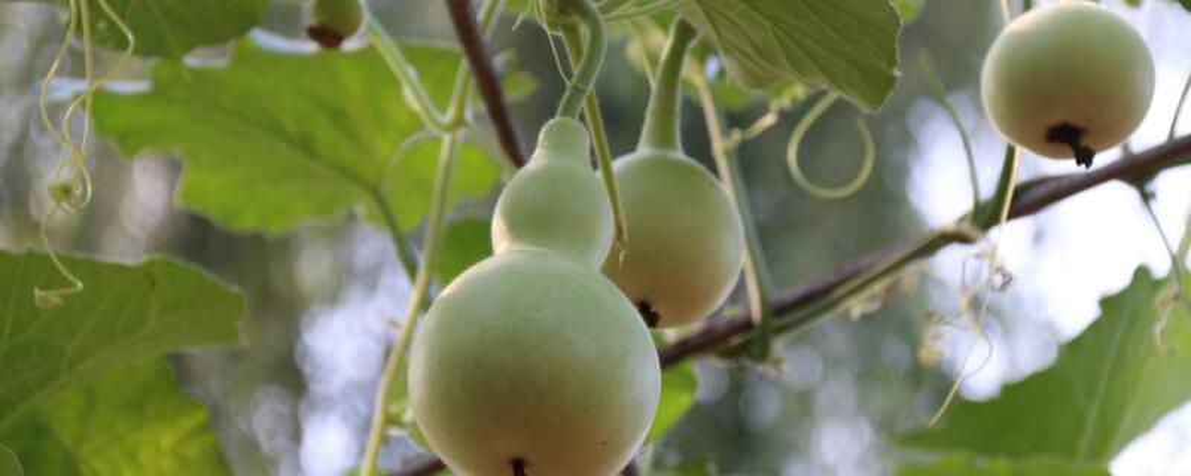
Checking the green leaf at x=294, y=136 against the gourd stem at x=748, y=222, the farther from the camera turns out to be the green leaf.
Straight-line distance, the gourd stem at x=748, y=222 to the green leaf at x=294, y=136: 9 inches.
